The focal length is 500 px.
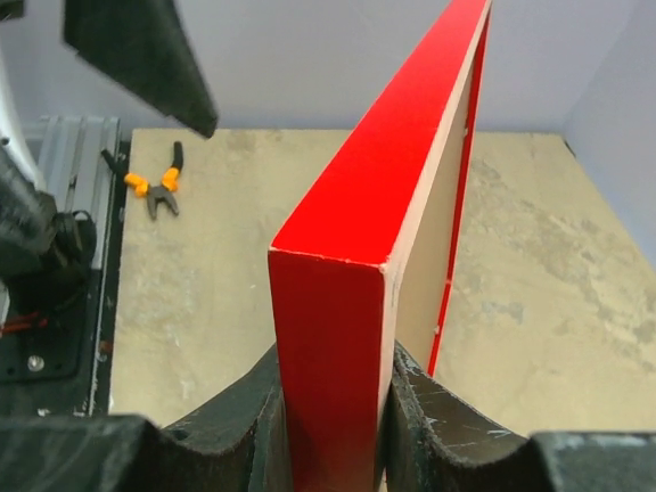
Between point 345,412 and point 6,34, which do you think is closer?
point 345,412

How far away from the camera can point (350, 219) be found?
0.09 meters

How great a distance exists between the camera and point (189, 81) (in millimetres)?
199

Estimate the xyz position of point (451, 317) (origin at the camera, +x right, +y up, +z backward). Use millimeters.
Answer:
(145, -84, -573)

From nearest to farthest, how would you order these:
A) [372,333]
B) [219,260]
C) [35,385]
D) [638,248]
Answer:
1. [372,333]
2. [35,385]
3. [219,260]
4. [638,248]

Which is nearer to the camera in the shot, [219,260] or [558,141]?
[219,260]

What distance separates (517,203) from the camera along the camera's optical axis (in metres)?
0.72

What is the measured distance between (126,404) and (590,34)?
797 mm

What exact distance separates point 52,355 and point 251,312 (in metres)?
0.19

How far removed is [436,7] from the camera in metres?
0.67

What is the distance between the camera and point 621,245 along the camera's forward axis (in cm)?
69.6

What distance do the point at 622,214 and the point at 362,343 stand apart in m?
0.79

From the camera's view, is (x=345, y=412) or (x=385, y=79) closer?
(x=345, y=412)

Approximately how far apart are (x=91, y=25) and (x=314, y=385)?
0.18 m

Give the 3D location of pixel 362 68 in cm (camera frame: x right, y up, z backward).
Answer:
(5.1, 25.6, -72.2)

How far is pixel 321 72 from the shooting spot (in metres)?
0.71

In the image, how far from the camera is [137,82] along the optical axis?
0.682 feet

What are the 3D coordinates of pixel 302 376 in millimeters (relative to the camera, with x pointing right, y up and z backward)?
(-5, -25, -95)

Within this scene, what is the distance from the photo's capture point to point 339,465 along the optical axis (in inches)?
4.11

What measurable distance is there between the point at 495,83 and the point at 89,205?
616 mm

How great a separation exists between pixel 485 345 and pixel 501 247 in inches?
6.45

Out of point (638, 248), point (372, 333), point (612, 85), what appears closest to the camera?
point (372, 333)

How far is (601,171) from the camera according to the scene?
78.2cm
